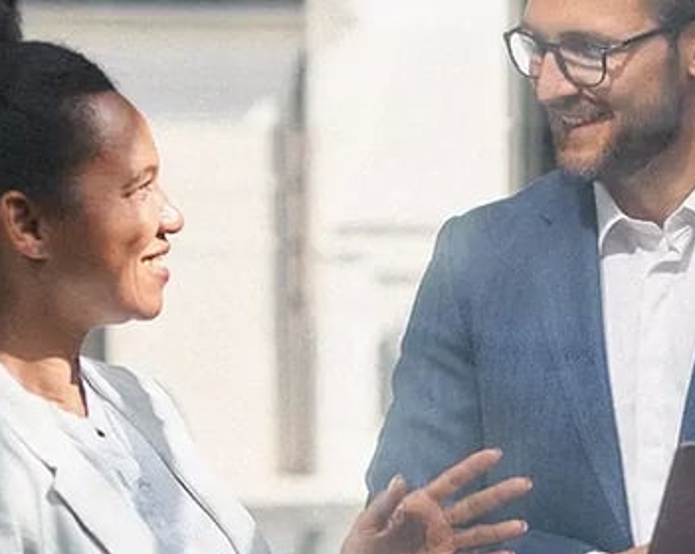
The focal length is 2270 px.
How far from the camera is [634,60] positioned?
3198 millimetres

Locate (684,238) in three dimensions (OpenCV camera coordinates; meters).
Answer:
(0.48, -0.06, 3.24)

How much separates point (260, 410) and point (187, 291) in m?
0.19

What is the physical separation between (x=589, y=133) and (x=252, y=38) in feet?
1.62

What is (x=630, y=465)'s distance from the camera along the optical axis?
323 centimetres

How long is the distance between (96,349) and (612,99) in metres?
0.80

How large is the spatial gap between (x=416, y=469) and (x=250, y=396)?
0.27 meters

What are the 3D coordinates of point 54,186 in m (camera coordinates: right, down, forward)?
(-0.41, -0.12, 3.13)

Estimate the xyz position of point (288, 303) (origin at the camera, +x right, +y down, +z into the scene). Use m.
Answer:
(-0.08, 0.04, 3.13)

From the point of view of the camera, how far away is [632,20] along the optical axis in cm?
321

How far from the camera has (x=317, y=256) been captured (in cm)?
313

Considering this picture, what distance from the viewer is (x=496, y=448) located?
10.6 feet

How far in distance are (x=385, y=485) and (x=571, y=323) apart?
35 centimetres

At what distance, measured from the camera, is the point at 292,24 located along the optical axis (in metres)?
3.13

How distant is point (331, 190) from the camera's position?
3.14m

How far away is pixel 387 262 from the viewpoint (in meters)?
3.15

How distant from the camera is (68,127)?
123 inches

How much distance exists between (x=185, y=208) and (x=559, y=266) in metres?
0.54
